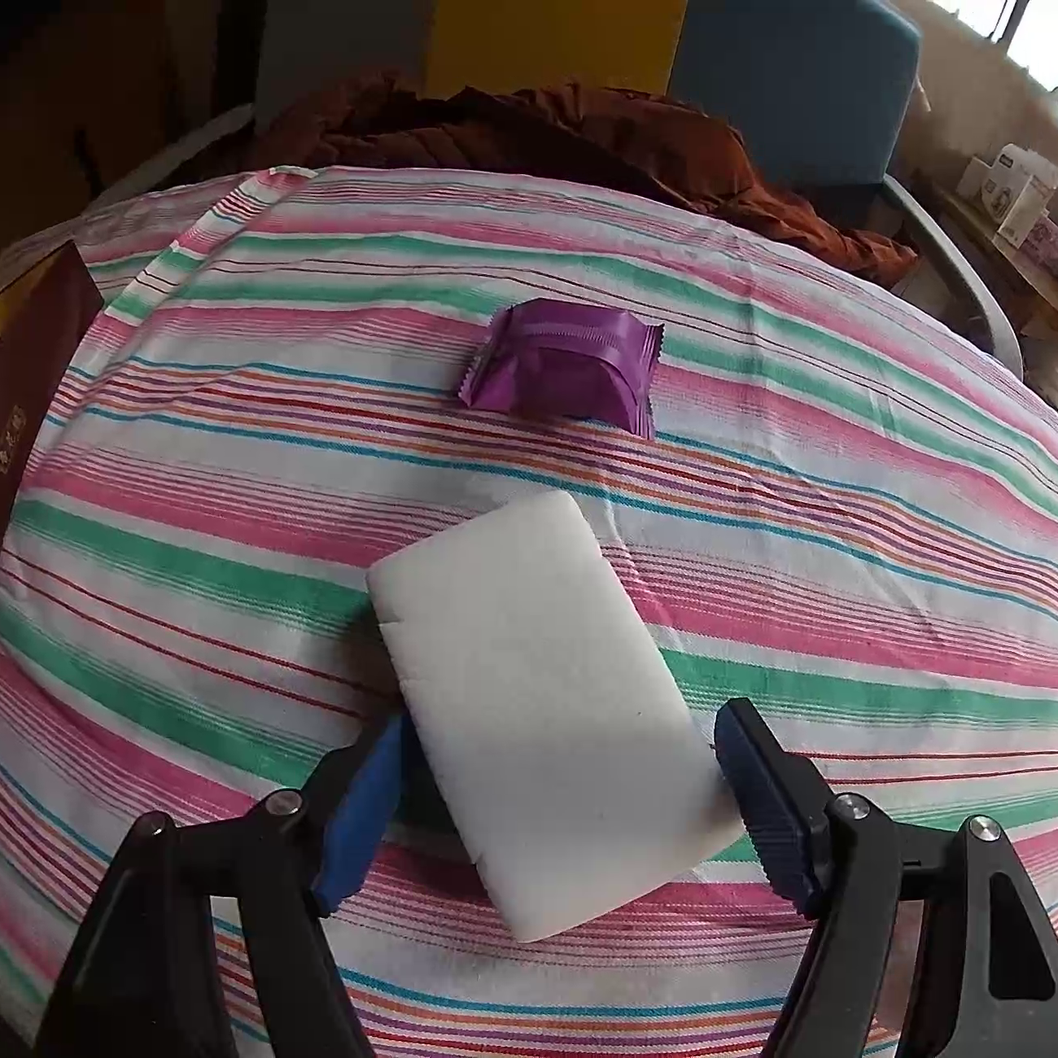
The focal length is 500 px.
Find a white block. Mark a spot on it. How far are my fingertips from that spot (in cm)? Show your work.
Where the fingertips would meet: at (570, 707), depth ≈ 12.9 cm
White block: at (537, 701), depth ≈ 10.6 cm
Forward = object depth - fingertip depth = 10.6 - 12.9 = -2.3 cm
Right of the fingertips ≈ -0.7 cm
Down from the fingertips ≈ -0.8 cm
Distance = sqrt(forward^2 + right^2 + down^2) = sqrt((-2.3)^2 + (-0.7)^2 + (-0.8)^2) = 2.5 cm
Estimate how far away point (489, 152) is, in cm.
30.7
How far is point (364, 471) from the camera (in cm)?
14.9
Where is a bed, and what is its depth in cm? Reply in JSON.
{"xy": [895, 570], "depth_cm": 16.3}
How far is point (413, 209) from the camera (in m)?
0.221
